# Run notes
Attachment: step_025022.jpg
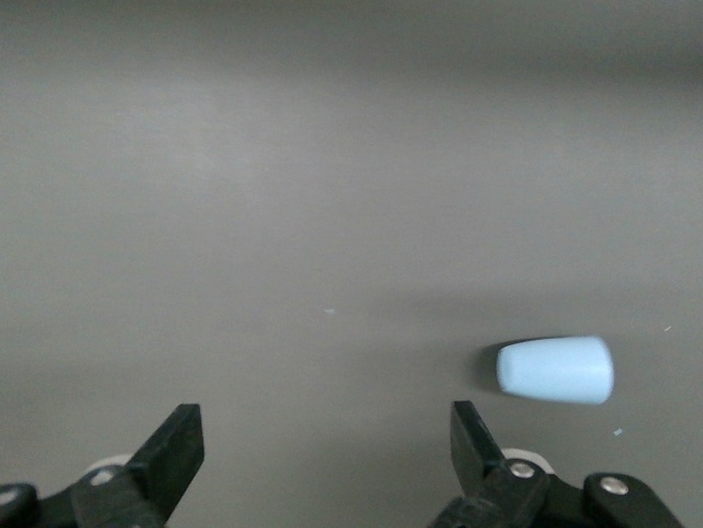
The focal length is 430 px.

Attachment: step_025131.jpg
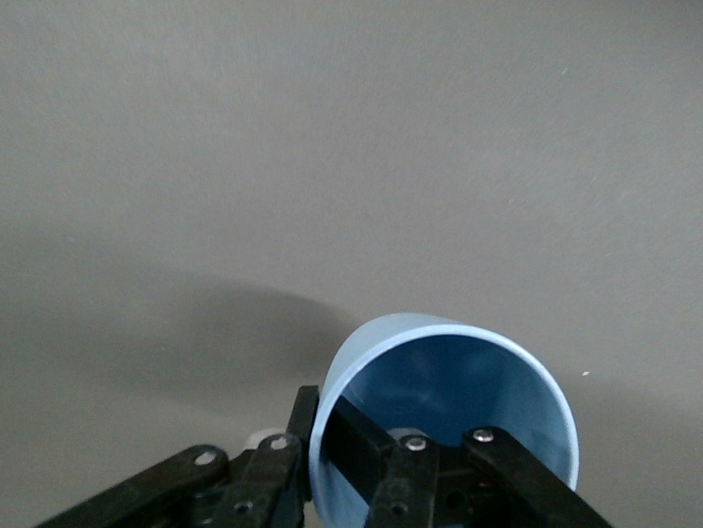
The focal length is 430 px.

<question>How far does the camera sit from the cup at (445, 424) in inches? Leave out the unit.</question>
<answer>8.0</answer>
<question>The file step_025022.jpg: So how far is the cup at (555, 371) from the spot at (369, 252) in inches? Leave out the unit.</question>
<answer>9.9</answer>
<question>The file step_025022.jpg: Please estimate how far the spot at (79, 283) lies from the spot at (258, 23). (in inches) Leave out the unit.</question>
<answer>14.4</answer>
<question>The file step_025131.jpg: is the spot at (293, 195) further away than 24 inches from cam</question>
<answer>no</answer>
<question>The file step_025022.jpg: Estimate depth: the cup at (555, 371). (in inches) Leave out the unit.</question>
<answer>18.9</answer>
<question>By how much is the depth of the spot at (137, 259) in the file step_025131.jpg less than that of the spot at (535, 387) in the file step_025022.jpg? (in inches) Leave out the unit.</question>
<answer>8.8</answer>
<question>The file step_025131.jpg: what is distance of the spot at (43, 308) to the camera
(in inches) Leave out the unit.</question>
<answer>10.2</answer>
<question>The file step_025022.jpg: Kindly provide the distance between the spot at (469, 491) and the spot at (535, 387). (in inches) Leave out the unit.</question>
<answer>15.8</answer>
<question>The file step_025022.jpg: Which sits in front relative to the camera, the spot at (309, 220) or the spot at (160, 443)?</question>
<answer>spot at (160, 443)</answer>
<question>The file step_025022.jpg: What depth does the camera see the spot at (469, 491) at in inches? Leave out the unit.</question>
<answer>5.0</answer>
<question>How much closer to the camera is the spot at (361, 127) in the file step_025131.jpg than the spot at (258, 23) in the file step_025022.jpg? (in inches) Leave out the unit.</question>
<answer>8.0</answer>
